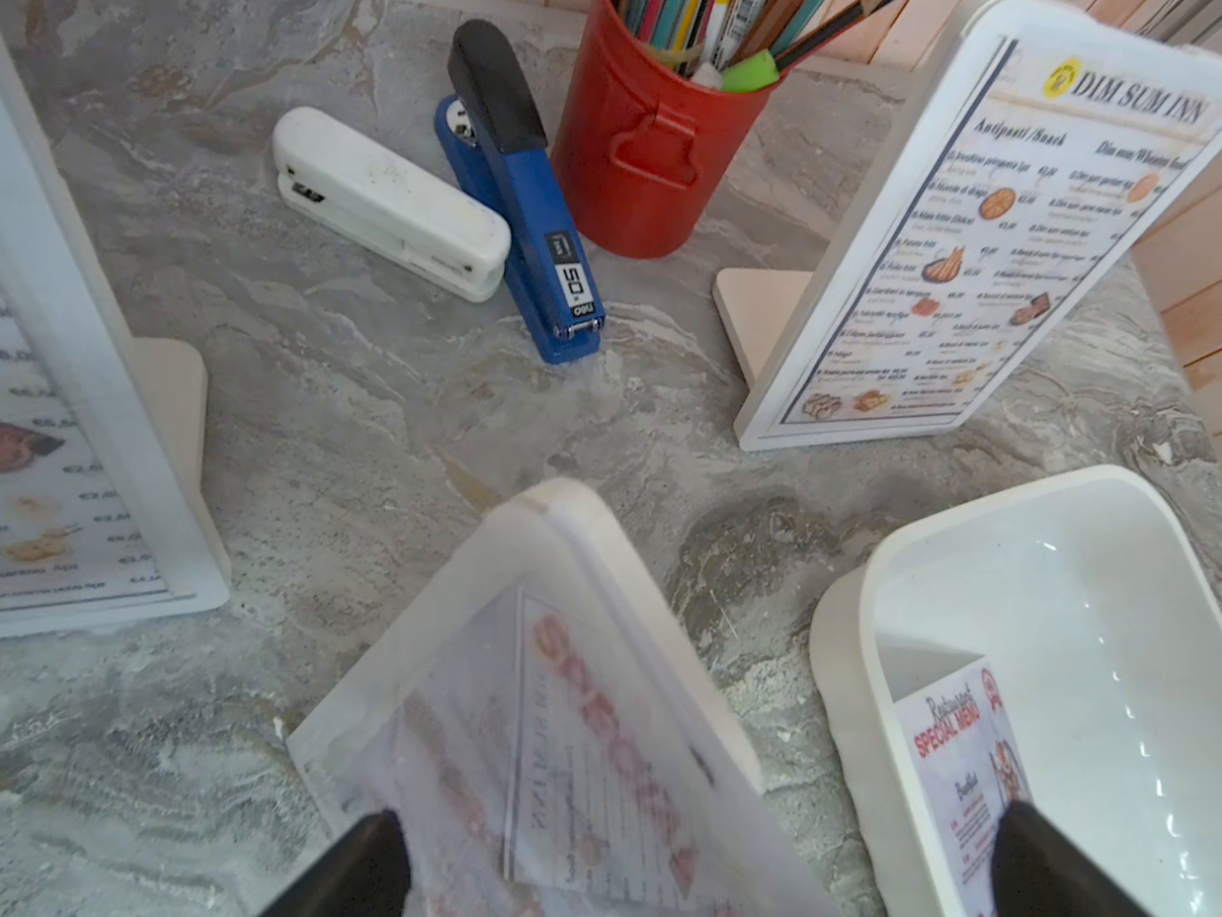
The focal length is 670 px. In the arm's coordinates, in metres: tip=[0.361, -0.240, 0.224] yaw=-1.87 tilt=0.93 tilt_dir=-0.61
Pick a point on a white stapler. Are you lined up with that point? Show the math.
White stapler: at (392, 207)
Going straight down, the gripper lands at: (697, 835)
Offset right in the picture ≈ -0.078 m
Offset up in the picture ≈ 0.219 m
Picture right, in the arm's axes = (cos(yaw), sin(yaw)) = (cos(-1.87), sin(-1.87)) = (-0.295, -0.956)
Picture up, in the arm's axes = (-sin(yaw), cos(yaw)) = (0.956, -0.295)
Move = offset right × picture right + offset up × picture up = -0.078 × (-0.295, -0.956) + 0.219 × (0.956, -0.295) = (0.232, 0.010) m
Goal = tip + move = (0.361, -0.240) + (0.232, 0.010) = (0.593, -0.230) m
Length of the move = √(0.232² + 0.010²) = 0.232 m
Lined up (within 0.02 m)? 0.232 ≥ 0.02, so no
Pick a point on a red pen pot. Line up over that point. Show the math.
Red pen pot: at (647, 160)
Going straight down, the gripper lands at: (697, 835)
Offset right in the picture ≈ 0.027 m, after correcting for the viewing angle (in raw pixels, the point is left of the landing spot)
Offset up in the picture ≈ 0.251 m
Picture right, in the arm's axes = (cos(yaw), sin(yaw)) = (cos(-1.87), sin(-1.87)) = (-0.295, -0.956)
Picture up, in the arm's axes = (-sin(yaw), cos(yaw)) = (0.956, -0.295)
Move = offset right × picture right + offset up × picture up = 0.027 × (-0.295, -0.956) + 0.251 × (0.956, -0.295) = (0.232, -0.100) m
Goal = tip + move = (0.361, -0.240) + (0.232, -0.100) = (0.593, -0.340) m
Length of the move = √(0.232² + (-0.100)²) = 0.253 m
Lined up before moving (within 0.02 m)? 0.253 ≥ 0.02, so no
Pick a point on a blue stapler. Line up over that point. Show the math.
Blue stapler: at (526, 212)
Going straight down, the gripper lands at: (697, 835)
Offset right in the picture ≈ -0.022 m
Offset up in the picture ≈ 0.229 m
Picture right, in the arm's axes = (cos(yaw), sin(yaw)) = (cos(-1.87), sin(-1.87)) = (-0.295, -0.956)
Picture up, in the arm's axes = (-sin(yaw), cos(yaw)) = (0.956, -0.295)
Move = offset right × picture right + offset up × picture up = -0.022 × (-0.295, -0.956) + 0.229 × (0.956, -0.295) = (0.225, -0.047) m
Goal = tip + move = (0.361, -0.240) + (0.225, -0.047) = (0.586, -0.287) m
Length of the move = √(0.225² + (-0.047)²) = 0.230 m
Lined up before moving (within 0.02 m)? 0.230 ≥ 0.02, so no
